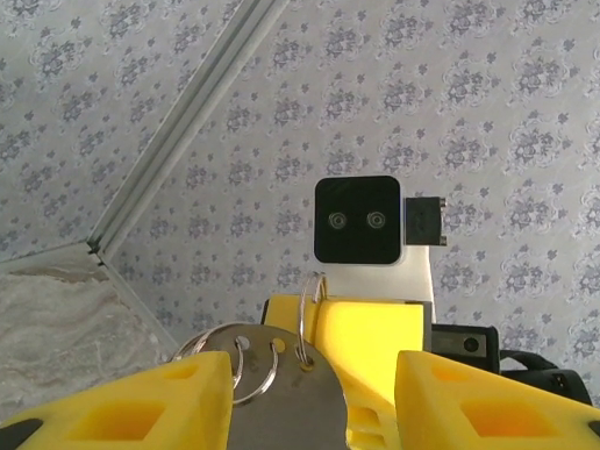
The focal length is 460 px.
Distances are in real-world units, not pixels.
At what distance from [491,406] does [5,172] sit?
0.653 meters

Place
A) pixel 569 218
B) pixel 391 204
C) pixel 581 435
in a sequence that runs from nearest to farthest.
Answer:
pixel 581 435 < pixel 391 204 < pixel 569 218

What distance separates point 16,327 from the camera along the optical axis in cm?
64.3

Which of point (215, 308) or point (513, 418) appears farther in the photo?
point (215, 308)

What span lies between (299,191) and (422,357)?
0.632m

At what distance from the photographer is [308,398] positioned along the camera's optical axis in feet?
0.389

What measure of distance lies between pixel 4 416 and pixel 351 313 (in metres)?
0.604

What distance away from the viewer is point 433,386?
2.94 inches

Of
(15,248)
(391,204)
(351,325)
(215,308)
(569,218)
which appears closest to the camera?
(351,325)

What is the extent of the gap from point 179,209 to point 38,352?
0.306 meters

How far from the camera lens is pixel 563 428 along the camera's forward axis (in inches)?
2.46

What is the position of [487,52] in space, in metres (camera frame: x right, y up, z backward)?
(0.240, 0.220, -0.567)

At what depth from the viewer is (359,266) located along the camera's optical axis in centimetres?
21.0

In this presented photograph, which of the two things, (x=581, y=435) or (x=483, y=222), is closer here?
(x=581, y=435)

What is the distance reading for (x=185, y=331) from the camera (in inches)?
33.87

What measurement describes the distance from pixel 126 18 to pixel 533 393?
578 mm

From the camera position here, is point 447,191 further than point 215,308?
No

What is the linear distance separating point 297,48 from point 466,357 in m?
0.582

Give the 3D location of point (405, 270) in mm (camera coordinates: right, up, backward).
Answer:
(48, -20, -207)

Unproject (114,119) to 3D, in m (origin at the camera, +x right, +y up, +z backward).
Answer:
(-0.267, 0.153, -0.652)

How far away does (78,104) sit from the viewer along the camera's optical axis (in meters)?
0.577

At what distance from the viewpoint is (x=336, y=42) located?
64.4 cm

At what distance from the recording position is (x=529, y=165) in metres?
0.573
